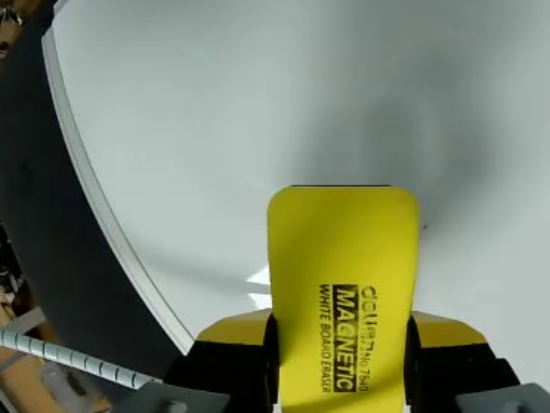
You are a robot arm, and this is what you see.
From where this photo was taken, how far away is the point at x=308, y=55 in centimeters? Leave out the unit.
14.9

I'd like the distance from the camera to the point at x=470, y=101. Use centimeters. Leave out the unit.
13.3

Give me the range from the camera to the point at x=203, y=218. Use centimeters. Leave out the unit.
17.5

